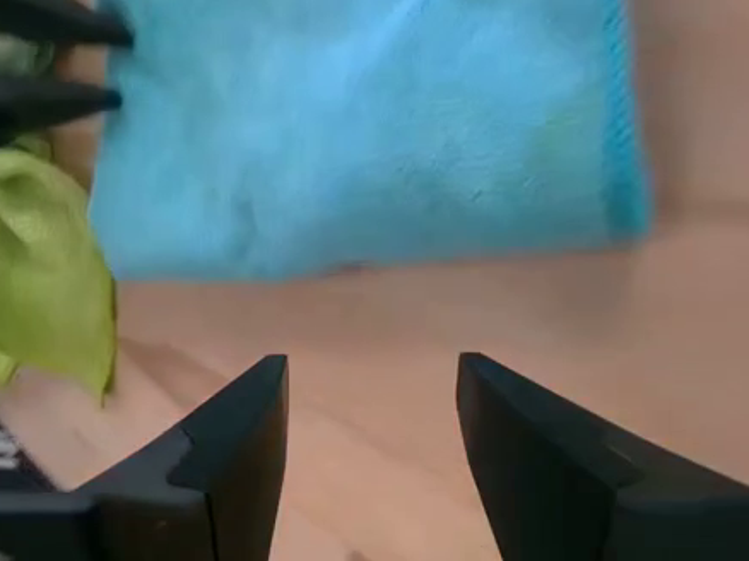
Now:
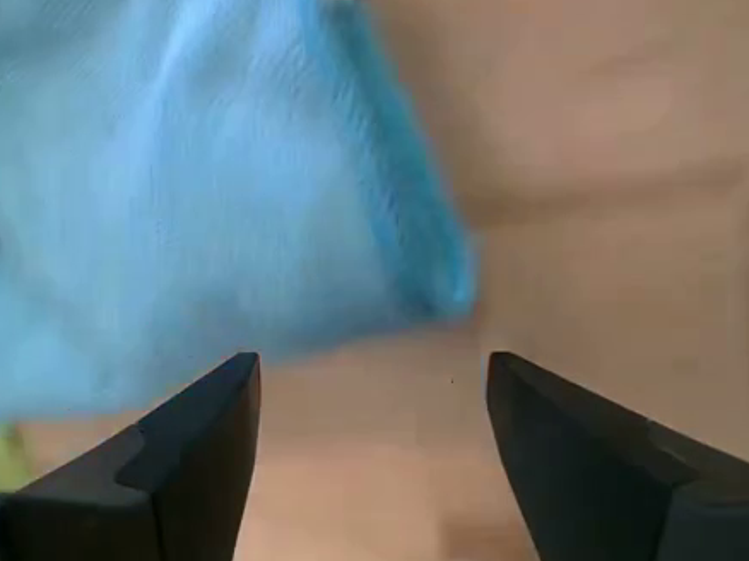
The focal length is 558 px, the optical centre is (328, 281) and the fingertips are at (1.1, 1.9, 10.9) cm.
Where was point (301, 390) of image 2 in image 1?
[447, 285]
